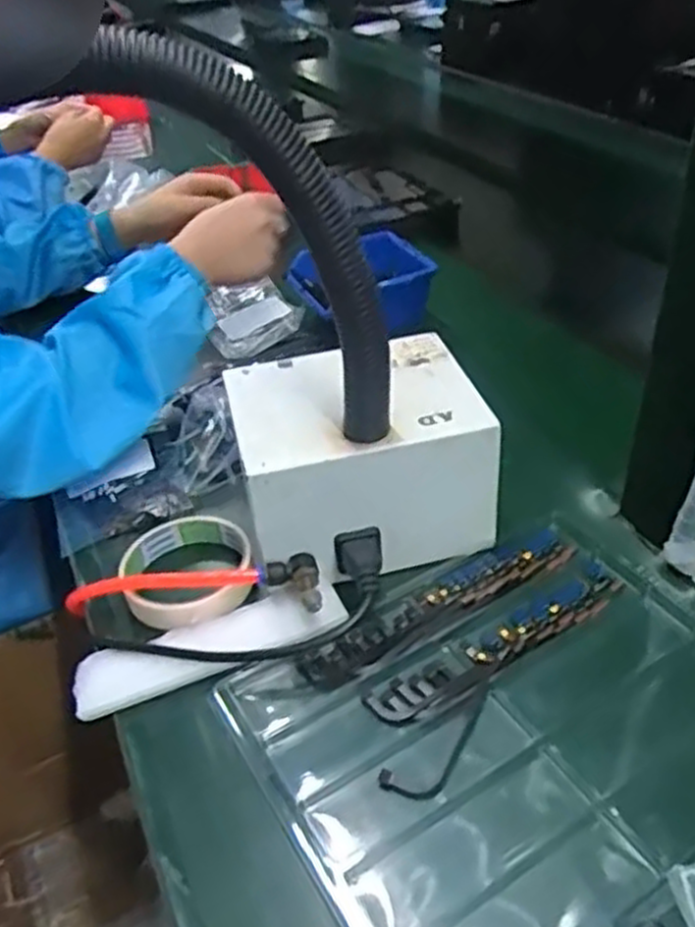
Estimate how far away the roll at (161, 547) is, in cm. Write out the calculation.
Edges: (118, 566), (252, 566)
Real size: about 8.9 cm
Apparent size = 252 - 118 = 134 px
Focal length: about 780 px
Depth = focal length * real size / apparent size = 780 * 8.9 / 134 = 51.8 cm
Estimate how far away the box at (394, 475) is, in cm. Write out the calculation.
Edges: (244, 481), (501, 435)
Real size: about 17.8 cm
Apparent size = sqrt((501 - 244)^2 + (481 - 435)^2) = 261 px
Depth = focal length * real size / apparent size = 780 * 17.8 / 261 = 53.2 cm
